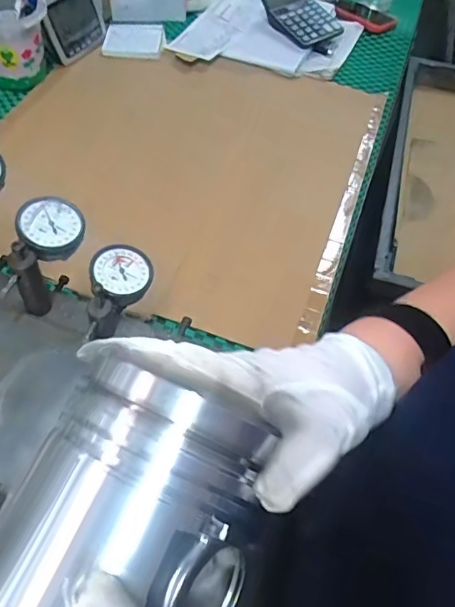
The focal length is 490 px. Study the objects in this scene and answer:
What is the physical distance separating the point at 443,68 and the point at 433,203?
588 millimetres

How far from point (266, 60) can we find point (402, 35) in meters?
0.453

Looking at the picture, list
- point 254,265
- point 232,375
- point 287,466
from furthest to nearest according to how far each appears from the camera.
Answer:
point 254,265
point 232,375
point 287,466

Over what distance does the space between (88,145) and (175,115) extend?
0.654ft

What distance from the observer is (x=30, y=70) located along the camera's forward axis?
0.879m

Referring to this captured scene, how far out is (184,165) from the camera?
108.1 centimetres

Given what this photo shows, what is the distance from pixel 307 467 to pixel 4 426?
0.922ft

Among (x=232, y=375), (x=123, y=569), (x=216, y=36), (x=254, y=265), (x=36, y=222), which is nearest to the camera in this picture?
(x=123, y=569)

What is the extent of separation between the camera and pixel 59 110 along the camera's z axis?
1.011 metres

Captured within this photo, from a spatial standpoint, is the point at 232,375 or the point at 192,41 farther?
the point at 192,41

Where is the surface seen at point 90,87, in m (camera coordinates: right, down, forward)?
(-0.281, -0.442, 0.988)

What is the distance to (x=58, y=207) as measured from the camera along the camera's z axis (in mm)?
428

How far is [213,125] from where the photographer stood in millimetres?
1031

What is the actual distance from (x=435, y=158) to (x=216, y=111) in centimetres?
58.4

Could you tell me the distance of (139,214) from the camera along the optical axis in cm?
113.6

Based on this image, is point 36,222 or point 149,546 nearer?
point 149,546

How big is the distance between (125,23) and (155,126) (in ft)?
0.885

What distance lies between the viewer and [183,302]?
1.266 m

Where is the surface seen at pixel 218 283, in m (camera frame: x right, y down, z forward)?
(-0.022, -0.050, 1.226)

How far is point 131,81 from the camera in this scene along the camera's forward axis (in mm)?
986

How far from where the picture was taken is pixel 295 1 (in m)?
1.118

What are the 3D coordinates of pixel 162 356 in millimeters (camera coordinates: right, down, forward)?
(-33, 27, 251)
